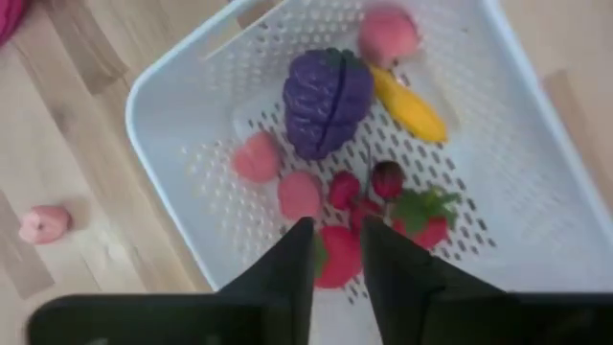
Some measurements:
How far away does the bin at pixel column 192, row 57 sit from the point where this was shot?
Along the camera's viewing axis, the bin at pixel column 192, row 57 is 13.3 centimetres out.
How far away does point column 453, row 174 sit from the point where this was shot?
Along the camera's viewing axis, point column 453, row 174 is 19.7 centimetres out.
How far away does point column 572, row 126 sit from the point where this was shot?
Along the camera's viewing axis, point column 572, row 126 is 17.9 centimetres out.
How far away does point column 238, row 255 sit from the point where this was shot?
Along the camera's viewing axis, point column 238, row 255 is 16.1 centimetres out.
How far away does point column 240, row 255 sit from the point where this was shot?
Along the camera's viewing axis, point column 240, row 255 is 16.2 centimetres out.
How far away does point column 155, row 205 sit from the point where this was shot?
Along the camera's viewing axis, point column 155, row 205 is 24.4 centimetres out.
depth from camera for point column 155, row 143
Judging by eye, point column 155, row 143 is 14.4 centimetres from the camera.
